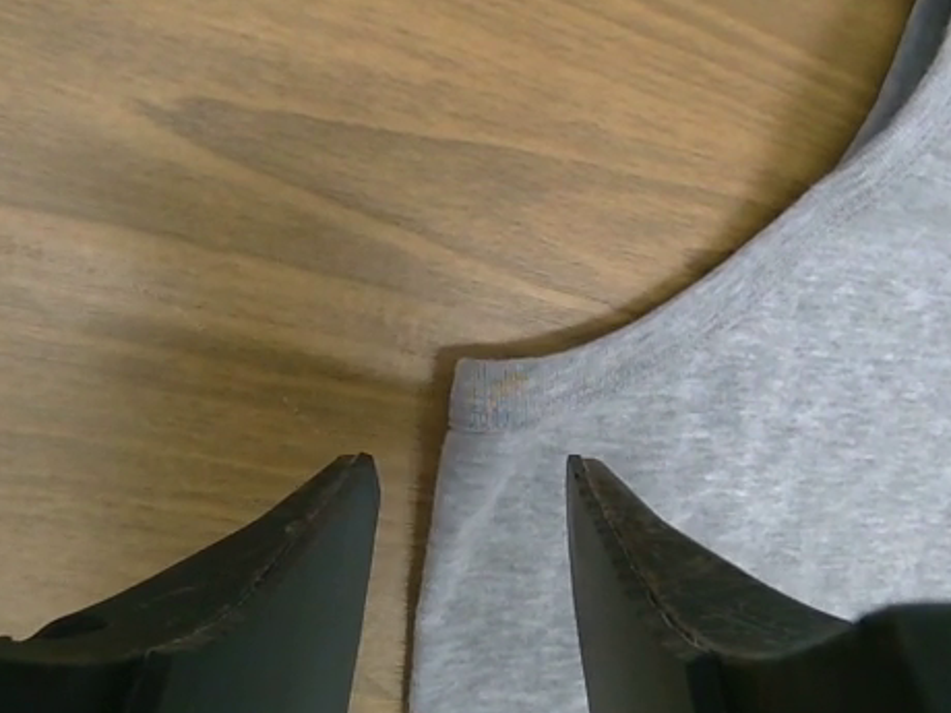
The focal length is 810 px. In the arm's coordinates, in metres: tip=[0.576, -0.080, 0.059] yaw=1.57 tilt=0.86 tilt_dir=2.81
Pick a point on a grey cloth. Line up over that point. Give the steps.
Grey cloth: at (898, 404)
Spot straight below the gripper: (423, 443)
Offset right in the picture ~ 0.133 m
Offset up in the picture ~ 0.003 m
Picture right, in the arm's axes = (cos(yaw), sin(yaw)) = (cos(1.57), sin(1.57)) = (0.001, 1.000)
Picture up, in the arm's axes = (-sin(yaw), cos(yaw)) = (-1.000, 0.001)
Move = offset right * picture right + offset up * picture up = 0.133 * (0.001, 1.000) + 0.003 * (-1.000, 0.001) = (-0.003, 0.133) m
Target = tip + move = (0.576, -0.080) + (-0.003, 0.133) = (0.573, 0.053) m
Length of the move = sqrt((-0.003)**2 + 0.133**2) = 0.133 m
Lined up before the move (within 0.02 m)? 0.133 >= 0.02, so no
